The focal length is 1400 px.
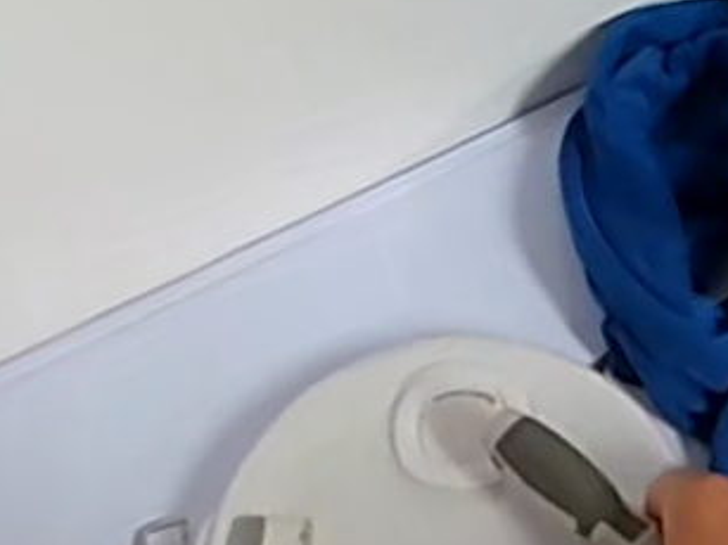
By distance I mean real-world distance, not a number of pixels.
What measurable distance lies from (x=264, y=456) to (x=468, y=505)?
9.3 centimetres

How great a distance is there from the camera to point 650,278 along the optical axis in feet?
2.06

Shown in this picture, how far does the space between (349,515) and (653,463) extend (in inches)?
5.14

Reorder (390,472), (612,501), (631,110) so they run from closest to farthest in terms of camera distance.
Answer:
(612,501)
(390,472)
(631,110)

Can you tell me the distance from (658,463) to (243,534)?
0.580 feet

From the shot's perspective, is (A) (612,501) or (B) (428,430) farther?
(B) (428,430)

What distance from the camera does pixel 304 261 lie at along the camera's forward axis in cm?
74.9

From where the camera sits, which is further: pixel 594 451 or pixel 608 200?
pixel 608 200

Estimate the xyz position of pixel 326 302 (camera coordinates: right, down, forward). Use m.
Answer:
(-0.019, 0.015, 0.735)

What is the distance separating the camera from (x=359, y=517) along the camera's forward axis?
1.988 feet

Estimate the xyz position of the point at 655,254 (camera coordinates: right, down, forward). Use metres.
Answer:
(0.134, -0.008, 0.639)

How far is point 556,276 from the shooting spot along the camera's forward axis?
27.20 inches

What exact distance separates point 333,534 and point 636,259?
7.09 inches

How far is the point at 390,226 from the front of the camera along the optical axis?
73.8 cm

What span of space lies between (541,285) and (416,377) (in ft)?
0.29

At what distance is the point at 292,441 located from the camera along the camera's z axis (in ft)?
2.07

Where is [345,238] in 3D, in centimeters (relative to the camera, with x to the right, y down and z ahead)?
(-1.0, -1.8, 74.6)

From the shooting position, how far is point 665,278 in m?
0.63

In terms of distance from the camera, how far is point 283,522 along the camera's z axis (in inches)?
23.97

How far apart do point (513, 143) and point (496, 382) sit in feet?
0.51

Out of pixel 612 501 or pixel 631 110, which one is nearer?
pixel 612 501

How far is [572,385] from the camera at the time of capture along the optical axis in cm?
62.4

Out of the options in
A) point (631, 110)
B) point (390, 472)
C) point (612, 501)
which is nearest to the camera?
point (612, 501)
